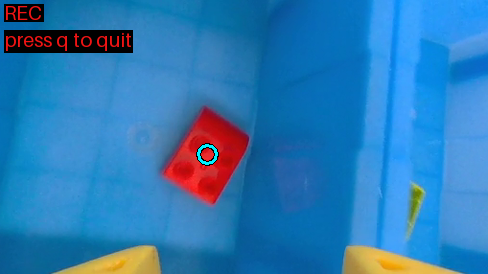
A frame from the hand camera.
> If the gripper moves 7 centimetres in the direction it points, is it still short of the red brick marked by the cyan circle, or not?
yes
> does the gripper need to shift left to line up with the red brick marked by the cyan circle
yes
